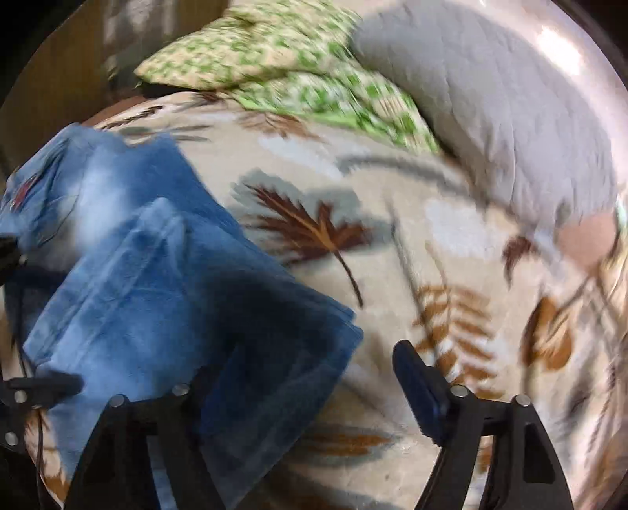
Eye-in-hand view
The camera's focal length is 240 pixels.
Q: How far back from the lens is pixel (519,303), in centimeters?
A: roughly 18.2 cm
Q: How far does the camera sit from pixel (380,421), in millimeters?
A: roughly 115 mm
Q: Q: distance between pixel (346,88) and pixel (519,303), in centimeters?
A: roughly 39.9 cm
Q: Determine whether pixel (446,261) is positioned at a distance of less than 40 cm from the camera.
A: yes
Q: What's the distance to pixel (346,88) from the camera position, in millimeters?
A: roughly 311 mm
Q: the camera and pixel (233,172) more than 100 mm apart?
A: yes
